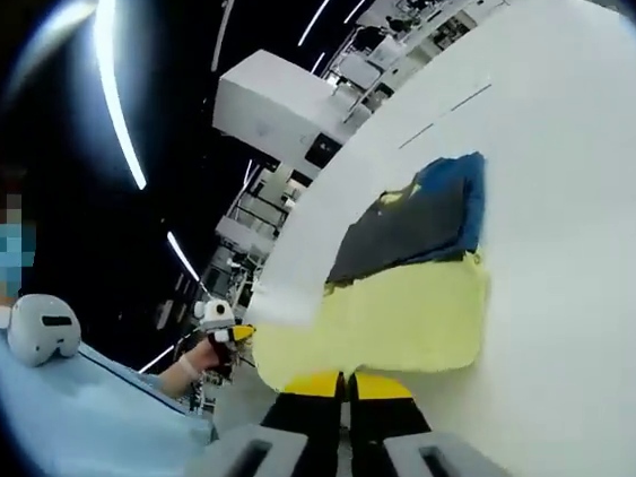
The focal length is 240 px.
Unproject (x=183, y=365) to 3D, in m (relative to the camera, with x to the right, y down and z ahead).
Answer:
(-0.335, 0.294, 0.449)

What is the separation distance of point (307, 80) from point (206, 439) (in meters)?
3.562

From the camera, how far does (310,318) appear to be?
514mm

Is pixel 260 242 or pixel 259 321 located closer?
pixel 259 321

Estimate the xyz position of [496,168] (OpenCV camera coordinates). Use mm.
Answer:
(212, -91, 221)

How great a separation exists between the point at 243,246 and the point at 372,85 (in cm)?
509.9

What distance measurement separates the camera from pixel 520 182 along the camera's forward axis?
180mm

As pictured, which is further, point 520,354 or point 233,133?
point 233,133

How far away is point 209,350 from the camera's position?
0.432 metres

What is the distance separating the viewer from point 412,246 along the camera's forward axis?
269mm

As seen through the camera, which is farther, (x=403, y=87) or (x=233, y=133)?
(x=233, y=133)

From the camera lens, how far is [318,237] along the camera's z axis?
0.793 metres

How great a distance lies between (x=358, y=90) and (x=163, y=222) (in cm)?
366.4

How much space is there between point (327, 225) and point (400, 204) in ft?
1.398

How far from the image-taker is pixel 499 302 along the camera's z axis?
0.153 meters

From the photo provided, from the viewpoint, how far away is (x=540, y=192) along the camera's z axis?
151 millimetres

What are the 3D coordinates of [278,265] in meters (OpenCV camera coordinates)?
(-0.215, 0.142, 1.276)

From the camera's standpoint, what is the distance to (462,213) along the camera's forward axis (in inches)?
8.78

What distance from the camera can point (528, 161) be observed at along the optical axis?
0.176 m

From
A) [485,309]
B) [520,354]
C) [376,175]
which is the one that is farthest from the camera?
[376,175]

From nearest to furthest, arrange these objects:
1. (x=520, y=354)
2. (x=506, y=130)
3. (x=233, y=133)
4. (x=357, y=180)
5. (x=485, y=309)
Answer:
(x=520, y=354) → (x=485, y=309) → (x=506, y=130) → (x=357, y=180) → (x=233, y=133)

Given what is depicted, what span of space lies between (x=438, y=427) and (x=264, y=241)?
6.352 meters

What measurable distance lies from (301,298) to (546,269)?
58.7 cm
